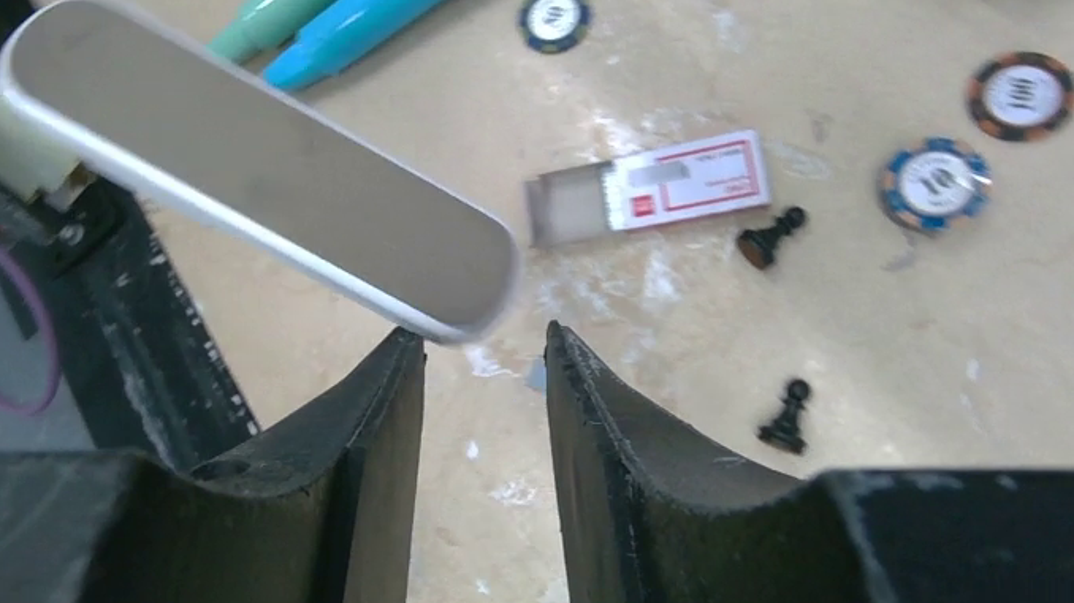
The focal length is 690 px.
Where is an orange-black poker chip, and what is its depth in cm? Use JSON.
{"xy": [1022, 87], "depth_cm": 29.7}
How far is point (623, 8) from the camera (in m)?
0.363
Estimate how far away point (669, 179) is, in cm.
33.2
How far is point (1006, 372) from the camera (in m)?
0.290
